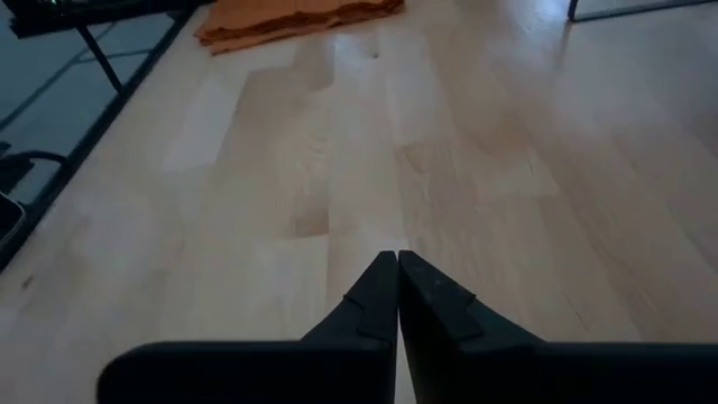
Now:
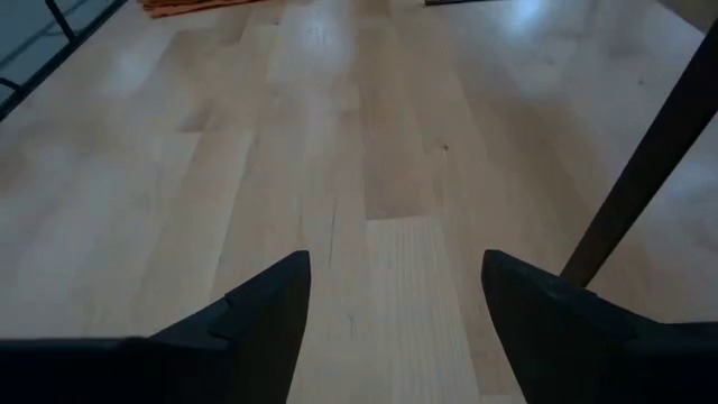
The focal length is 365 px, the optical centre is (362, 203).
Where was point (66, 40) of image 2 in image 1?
[113, 91]
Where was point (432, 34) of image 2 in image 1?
[605, 65]
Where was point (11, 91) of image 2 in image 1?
[57, 165]
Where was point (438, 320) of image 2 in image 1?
out of view
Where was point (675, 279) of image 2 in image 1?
out of view
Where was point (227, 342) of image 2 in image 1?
on the gripper
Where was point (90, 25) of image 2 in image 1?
[139, 69]
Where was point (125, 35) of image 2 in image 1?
[182, 80]
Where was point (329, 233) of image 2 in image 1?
out of view
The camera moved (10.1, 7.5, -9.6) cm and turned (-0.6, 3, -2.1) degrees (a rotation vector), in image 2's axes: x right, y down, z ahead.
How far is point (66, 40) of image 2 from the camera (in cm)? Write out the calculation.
Same point in image 1: (113, 91)
Lens distortion: small
Corrected for the turn = (113, 91) rotated by (0.6, -3, 2.1) degrees = (88, 73)
Shift in y = 73 - 40 = 33 px
Pixels from centre = 73 - 203 = -130 px
Depth = (focal length * move down - pixels from centre * move ahead) / shift = (365 * 7.5 - (-130) * (-9.6)) / 33 = (2737.5 - 1248) / 33 = 1489.5 / 33 = 45.1 cm
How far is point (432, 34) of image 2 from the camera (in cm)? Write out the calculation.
Same point in image 1: (605, 65)
Lens distortion: small
Corrected for the turn = (605, 65) rotated by (0.6, -3, 2.1) degrees = (584, 74)
Shift in x = 584 - 432 = 152 px
Pixels from centre = 584 - 362 = 222 px
Depth = (focal length * move right - pixels from centre * move ahead) / shift = (365 * 10.1 - 222 * (-9.6)) / 152 = (3686.5 - (-2131.2)) / 152 = 5817.7 / 152 = 38.3 cm
